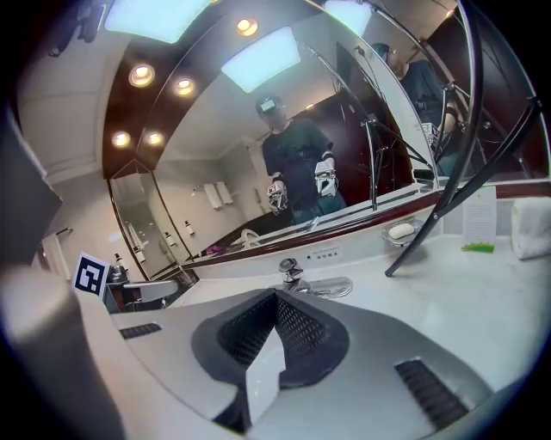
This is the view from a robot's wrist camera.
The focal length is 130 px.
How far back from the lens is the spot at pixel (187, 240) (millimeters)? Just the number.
1308
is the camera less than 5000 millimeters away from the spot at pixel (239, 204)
Yes.
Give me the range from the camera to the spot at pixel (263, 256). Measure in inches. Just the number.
18.4
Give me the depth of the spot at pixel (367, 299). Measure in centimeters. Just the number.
22.1
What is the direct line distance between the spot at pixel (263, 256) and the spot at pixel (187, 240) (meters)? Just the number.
1.286
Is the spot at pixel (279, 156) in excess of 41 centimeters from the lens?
Yes.
